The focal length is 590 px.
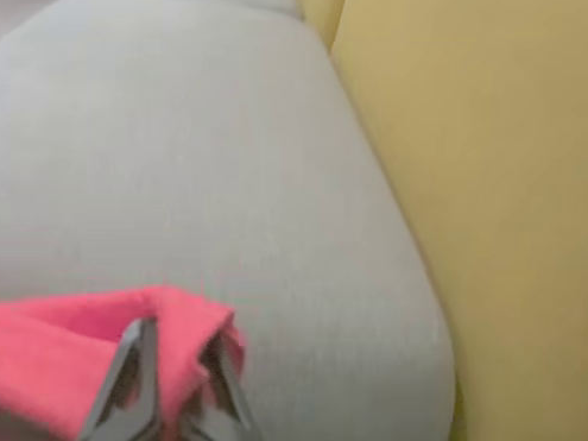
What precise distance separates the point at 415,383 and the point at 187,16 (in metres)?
0.82

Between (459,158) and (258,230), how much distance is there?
0.760 ft

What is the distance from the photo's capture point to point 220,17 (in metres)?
1.11

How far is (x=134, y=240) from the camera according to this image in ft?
1.39

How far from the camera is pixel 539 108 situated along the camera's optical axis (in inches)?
19.83

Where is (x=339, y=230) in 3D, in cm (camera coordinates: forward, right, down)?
(52.2, 3.7, 0.9)

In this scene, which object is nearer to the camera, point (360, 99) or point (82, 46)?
point (82, 46)

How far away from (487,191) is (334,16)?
36.08 inches

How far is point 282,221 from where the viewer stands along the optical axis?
501 mm

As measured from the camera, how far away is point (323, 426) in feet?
1.36

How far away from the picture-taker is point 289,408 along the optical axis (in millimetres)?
406

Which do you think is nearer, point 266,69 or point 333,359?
point 333,359

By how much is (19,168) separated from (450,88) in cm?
44.5

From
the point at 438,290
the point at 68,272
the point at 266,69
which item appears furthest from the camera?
the point at 266,69

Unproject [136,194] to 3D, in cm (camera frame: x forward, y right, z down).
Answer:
(46.9, -12.8, -2.2)

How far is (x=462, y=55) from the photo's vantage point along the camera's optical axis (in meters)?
0.67

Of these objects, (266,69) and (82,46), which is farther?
(266,69)

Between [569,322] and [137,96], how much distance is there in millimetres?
466

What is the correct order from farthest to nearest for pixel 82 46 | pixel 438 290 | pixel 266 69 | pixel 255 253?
pixel 266 69 > pixel 82 46 > pixel 438 290 > pixel 255 253

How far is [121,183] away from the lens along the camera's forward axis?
476 mm

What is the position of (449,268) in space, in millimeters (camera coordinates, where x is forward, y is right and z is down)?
(562, 135, 44)

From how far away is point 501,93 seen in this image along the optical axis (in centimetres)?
56.6

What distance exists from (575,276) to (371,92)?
1.885 feet
